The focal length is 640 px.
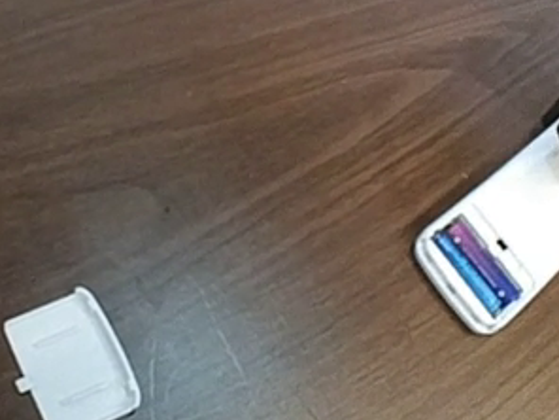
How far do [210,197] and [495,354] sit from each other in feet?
0.467

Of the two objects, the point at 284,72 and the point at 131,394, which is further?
the point at 284,72

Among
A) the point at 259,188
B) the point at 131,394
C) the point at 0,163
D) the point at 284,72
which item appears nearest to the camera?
the point at 131,394

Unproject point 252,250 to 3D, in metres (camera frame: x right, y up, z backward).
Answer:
(-0.011, -0.016, -0.258)

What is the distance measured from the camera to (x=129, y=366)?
0.733 ft

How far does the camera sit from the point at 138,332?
231mm

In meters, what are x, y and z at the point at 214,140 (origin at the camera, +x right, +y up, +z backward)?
(-0.029, 0.030, -0.278)

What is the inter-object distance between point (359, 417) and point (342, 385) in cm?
1.4

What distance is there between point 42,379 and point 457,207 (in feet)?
0.616

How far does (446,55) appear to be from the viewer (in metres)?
0.344

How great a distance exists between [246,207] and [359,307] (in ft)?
0.207

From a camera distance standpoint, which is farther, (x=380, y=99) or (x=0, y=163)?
(x=380, y=99)

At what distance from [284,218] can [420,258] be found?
61 millimetres

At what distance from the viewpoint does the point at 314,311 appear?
0.254 metres

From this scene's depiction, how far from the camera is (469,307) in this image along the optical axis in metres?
0.260

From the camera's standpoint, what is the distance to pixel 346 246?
0.271 metres

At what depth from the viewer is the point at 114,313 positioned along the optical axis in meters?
0.231

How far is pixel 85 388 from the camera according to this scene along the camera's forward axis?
0.213 m

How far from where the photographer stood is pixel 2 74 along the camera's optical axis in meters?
0.264

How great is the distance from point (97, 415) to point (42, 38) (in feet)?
0.576

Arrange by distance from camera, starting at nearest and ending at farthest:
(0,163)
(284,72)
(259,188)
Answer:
(0,163) < (259,188) < (284,72)

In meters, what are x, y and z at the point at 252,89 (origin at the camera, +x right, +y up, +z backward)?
(-0.013, 0.056, -0.296)

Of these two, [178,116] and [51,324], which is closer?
[51,324]
